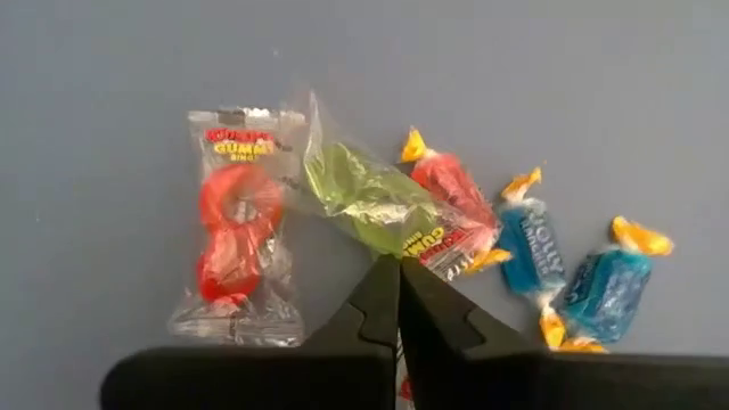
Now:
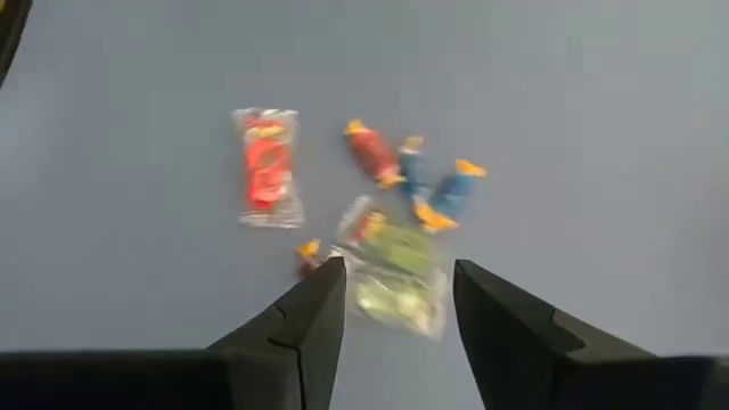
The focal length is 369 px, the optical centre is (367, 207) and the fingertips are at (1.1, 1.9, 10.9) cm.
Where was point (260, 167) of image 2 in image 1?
[223, 222]
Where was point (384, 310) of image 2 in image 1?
out of view
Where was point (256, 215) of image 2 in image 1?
[207, 320]
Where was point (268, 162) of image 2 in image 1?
[240, 212]
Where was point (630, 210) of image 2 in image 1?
out of view
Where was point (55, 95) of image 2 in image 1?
out of view
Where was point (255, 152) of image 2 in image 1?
[218, 189]
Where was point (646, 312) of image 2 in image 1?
out of view
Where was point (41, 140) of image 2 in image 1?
out of view
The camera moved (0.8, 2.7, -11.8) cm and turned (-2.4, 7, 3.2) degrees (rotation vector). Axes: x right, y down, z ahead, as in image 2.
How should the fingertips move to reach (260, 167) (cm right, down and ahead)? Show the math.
Same point in image 1: (223, 222)
Lens distortion: small
Without the rotation = (223, 222) rotated by (2.4, -7, -3.2) degrees = (169, 217)
Shift in x = 169 − 260 = -91 px
Pixels from centre = 169 − 367 = -198 px
Depth = (focal length × move right − pixels from centre × move ahead) / shift = (369 × 0.8 − (-198) × (-11.8)) / (-91) = (295.2 − 2336.4) / (-91) = -2041.2 / (-91) = 22.4 cm
Right of the camera = (x − centre x) × depth / focal length = (260 − 367) × 22.4 / 369 = -6.5 cm
Down from the camera = (y − centre y) × depth / focal length = (167 − 207) × 22.4 / 369 = -2.4 cm
Offset = (right, down, depth) − fingertips = (-6.5, -2.4, 22.4) − (1.1, 1.9, 10.9) = (-7.6, -4.3, 11.5) cm
Between the fingers? no
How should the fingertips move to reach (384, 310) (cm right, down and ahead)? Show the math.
Same point in image 1: out of view, so can't triangulate
Estimated depth ≈ 21.8 cm
Right of the camera = (x − centre x) × depth / focal length = (384 − 367) × 21.8 / 369 = 1.0 cm
Down from the camera = (y − centre y) × depth / focal length = (310 − 207) × 21.8 / 369 = 6.1 cm
Offset = (right, down, depth) − fingertips = (1.0, 6.1, 21.8) − (1.1, 1.9, 10.9) = (-0.1, 4.2, 10.9) cm
Between the fingers? no
